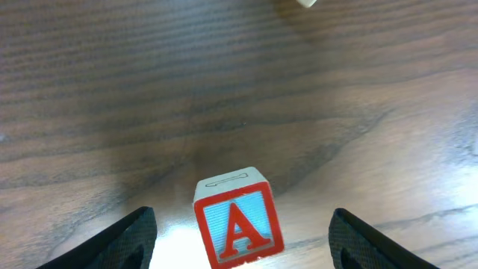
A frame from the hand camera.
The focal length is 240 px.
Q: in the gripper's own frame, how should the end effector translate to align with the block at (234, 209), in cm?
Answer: left 0.1 cm, up 1.0 cm
